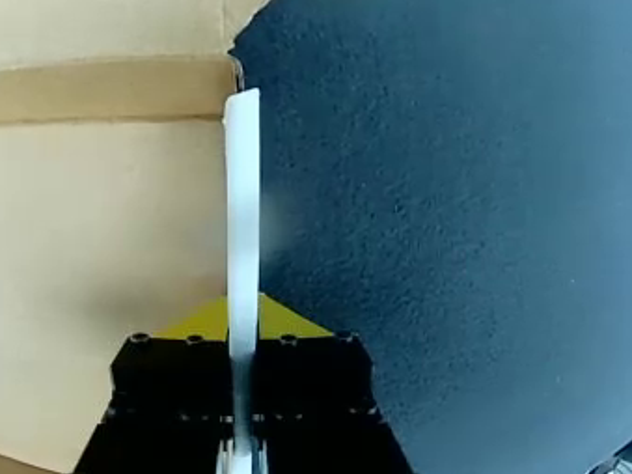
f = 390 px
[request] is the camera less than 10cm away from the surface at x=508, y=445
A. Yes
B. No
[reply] B
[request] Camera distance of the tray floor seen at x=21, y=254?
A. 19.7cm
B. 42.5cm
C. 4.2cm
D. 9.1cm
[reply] D
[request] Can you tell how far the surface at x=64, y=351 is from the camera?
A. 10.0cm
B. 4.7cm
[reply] A
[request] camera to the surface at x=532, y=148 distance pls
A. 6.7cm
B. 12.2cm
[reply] B
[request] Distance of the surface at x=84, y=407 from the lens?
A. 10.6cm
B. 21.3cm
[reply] A
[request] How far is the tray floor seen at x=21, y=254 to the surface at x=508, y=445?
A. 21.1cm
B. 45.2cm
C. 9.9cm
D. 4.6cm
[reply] A
